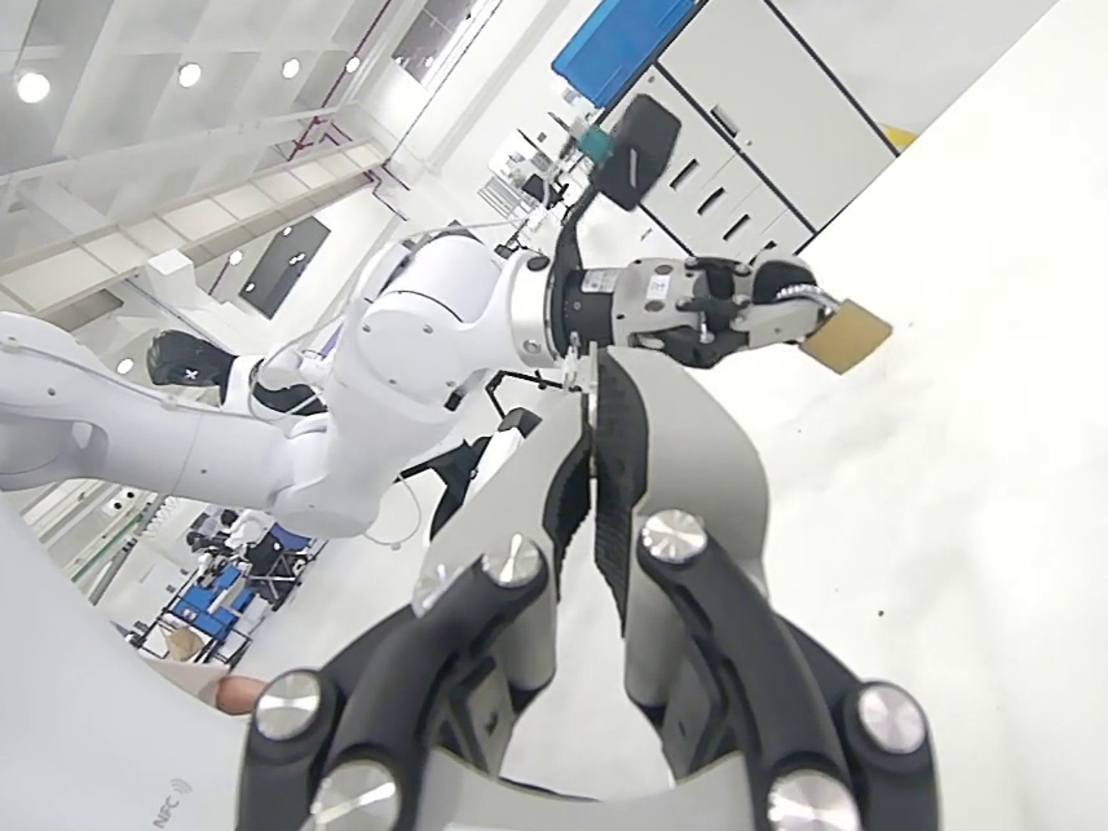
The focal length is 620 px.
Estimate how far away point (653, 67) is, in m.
1.944
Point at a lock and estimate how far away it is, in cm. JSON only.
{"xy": [851, 330], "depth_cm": 35.5}
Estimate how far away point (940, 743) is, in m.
0.227
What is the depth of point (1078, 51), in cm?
42.2
